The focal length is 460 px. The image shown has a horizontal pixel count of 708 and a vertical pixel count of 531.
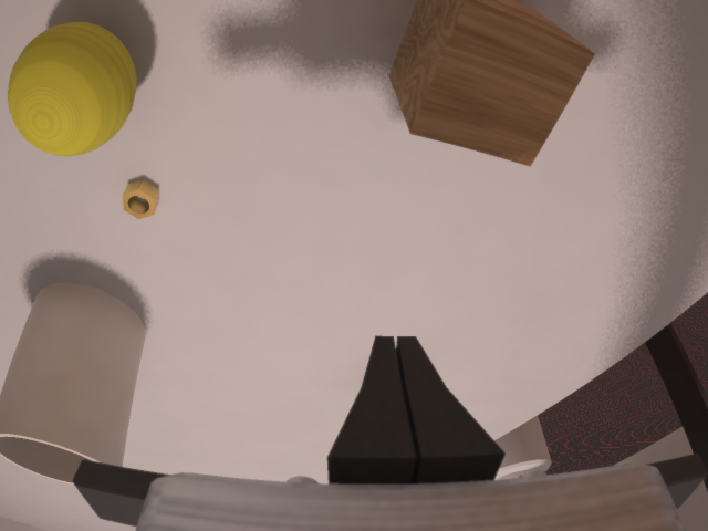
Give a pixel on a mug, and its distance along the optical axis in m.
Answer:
[70, 383], 0.163 m

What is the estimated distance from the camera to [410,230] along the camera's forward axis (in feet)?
0.62

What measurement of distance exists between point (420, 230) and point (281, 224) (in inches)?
2.28

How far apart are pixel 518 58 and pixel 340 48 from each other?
5.7cm

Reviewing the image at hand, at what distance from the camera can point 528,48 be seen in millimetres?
96

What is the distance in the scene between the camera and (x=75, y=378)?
0.17 metres

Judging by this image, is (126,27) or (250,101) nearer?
(126,27)

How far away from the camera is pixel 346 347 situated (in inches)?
9.85

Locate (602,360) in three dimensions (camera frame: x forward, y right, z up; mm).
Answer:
(300, 185, -71)

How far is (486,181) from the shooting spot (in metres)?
0.17

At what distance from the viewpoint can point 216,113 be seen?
0.466 ft

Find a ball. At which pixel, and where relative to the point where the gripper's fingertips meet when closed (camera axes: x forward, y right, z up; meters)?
[72, 89], offset (-0.017, -0.081, 0.063)

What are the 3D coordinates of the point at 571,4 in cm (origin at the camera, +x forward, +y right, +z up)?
(12.0, 7.1, 8.5)

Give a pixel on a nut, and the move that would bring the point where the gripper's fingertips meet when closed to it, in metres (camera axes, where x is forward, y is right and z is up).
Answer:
(139, 206), offset (0.053, -0.094, 0.042)

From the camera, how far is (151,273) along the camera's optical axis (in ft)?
0.64

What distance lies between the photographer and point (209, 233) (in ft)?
0.59

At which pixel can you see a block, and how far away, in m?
[486,75], 0.101 m

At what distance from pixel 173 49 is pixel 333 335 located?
164 millimetres

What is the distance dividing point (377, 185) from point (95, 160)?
0.355 feet
